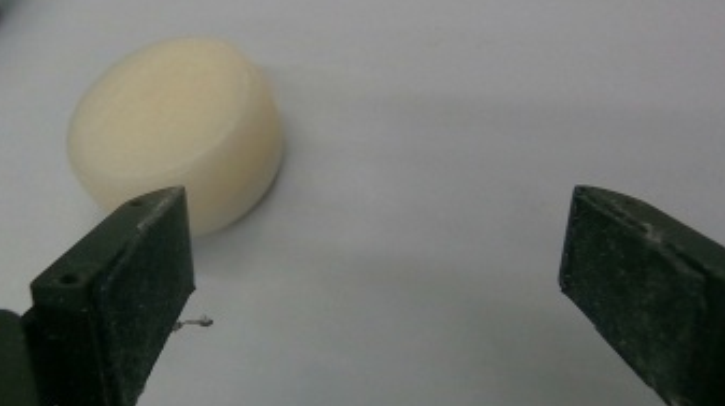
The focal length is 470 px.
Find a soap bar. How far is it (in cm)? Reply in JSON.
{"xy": [177, 147], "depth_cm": 13.4}
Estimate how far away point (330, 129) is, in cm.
17.2
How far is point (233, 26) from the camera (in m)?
0.212
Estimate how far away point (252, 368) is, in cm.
13.4
